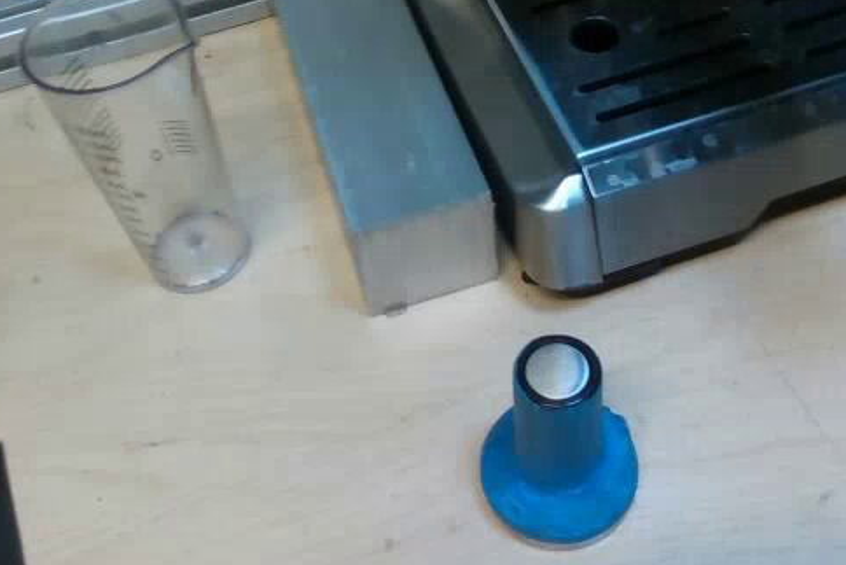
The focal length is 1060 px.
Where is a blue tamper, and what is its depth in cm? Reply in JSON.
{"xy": [558, 450], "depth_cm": 30.7}
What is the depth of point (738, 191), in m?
0.370
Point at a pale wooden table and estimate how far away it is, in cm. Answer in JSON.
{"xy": [277, 424], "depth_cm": 37.2}
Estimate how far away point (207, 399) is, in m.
0.382
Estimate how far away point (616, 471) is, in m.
0.330
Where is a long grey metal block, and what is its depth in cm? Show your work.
Pixel: (364, 107)
Opposite edges: (294, 64), (415, 27)
Span in pixels = √((415 - 294)² + (64 - 27)²) = 127 px
Actual span ≈ 4.9 cm
Depth = focal length × actual span / span in pixels = 1060 × 4.9 / 127 = 40.9 cm
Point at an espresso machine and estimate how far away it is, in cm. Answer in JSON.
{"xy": [575, 186], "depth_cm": 35.3}
